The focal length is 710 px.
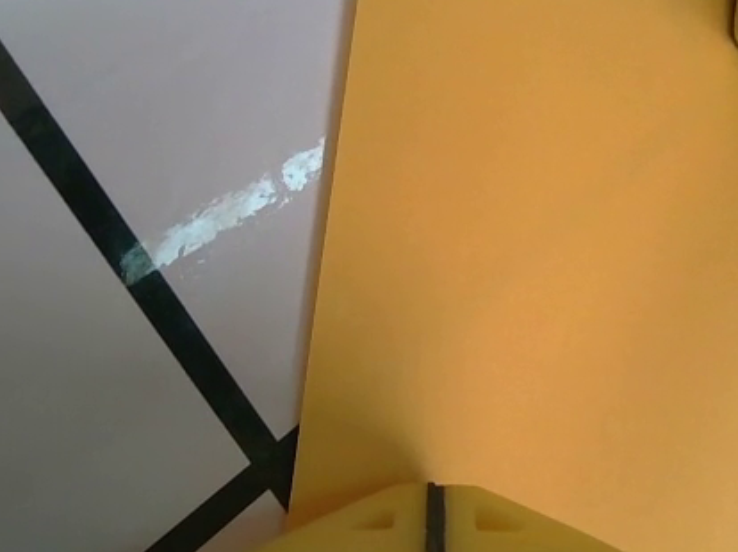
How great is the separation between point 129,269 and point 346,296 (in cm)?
2.6

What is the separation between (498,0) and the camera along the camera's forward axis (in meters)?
0.102

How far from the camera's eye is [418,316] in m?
0.096

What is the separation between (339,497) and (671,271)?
0.070m

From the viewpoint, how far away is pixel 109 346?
7.8cm

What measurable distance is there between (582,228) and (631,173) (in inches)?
0.59

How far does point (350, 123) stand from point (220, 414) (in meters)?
0.039

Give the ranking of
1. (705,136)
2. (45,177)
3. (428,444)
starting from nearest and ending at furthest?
(45,177)
(428,444)
(705,136)

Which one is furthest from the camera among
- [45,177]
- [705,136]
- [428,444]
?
[705,136]

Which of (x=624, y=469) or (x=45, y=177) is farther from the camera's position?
(x=624, y=469)

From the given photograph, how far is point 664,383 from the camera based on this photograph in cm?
11.9

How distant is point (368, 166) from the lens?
0.303 feet

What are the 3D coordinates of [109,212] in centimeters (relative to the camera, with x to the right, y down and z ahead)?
(-2.8, -0.7, 7.8)

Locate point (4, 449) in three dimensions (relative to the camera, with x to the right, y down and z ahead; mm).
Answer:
(-37, 17, 74)

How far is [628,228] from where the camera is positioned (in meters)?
0.115

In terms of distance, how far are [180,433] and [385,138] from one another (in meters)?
0.045

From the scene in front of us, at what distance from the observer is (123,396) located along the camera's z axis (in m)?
0.079

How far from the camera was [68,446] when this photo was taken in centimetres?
7.6

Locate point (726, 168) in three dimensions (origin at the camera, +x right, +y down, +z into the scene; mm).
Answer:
(67, -20, 127)

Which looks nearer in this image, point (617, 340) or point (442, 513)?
point (442, 513)

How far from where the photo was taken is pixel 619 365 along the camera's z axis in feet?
0.374

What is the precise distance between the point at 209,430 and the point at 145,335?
0.044 ft

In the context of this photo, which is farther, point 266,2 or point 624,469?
point 624,469
